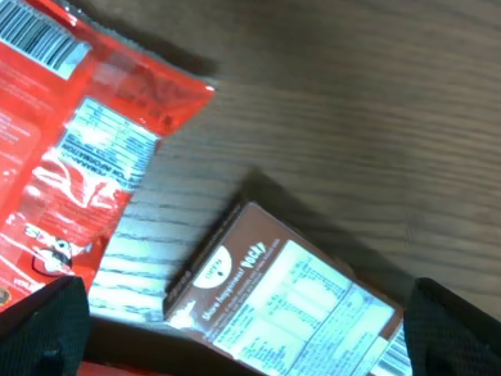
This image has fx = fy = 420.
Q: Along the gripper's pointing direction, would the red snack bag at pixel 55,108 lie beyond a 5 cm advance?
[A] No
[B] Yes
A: B
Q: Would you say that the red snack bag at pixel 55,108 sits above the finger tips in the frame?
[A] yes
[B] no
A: A
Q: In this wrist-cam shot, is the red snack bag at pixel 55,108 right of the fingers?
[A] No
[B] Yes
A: A
